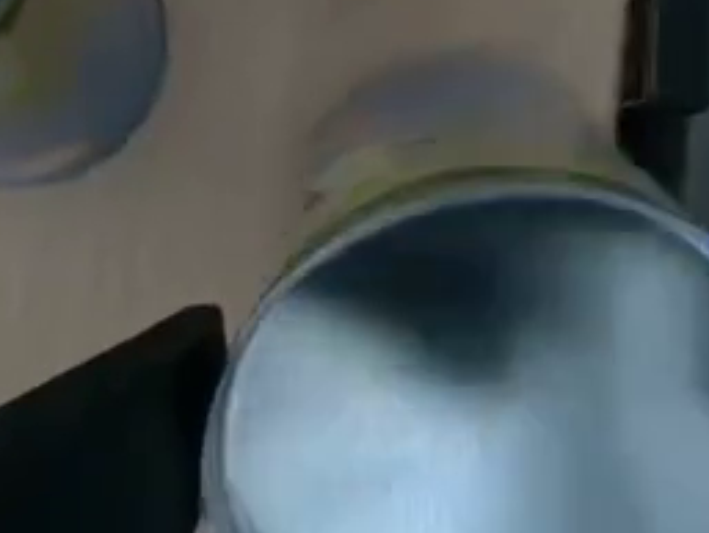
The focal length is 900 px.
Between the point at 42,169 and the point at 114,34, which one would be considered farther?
the point at 42,169

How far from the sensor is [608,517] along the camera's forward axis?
3.90 inches

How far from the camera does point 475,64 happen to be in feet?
0.717

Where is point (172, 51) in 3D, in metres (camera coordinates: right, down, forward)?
(-0.043, -0.052, 0.217)

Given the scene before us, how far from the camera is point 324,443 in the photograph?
99mm

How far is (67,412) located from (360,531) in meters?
0.038

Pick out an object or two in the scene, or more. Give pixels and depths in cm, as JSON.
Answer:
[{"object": "grey metal-topped can", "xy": [514, 434], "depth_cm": 9.8}]

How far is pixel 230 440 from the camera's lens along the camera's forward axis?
9.9cm

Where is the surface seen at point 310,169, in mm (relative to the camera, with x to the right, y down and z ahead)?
(-10, -24, 219)

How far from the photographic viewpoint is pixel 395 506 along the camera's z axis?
0.100 meters

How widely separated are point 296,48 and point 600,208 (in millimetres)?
143

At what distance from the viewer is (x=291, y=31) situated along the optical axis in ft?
0.715

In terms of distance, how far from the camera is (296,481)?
3.95 inches

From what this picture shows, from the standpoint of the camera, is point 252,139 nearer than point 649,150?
Yes

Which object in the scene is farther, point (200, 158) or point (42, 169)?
point (200, 158)

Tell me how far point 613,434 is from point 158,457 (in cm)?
4.8

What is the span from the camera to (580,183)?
0.294 ft

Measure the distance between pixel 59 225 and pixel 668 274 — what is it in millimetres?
163
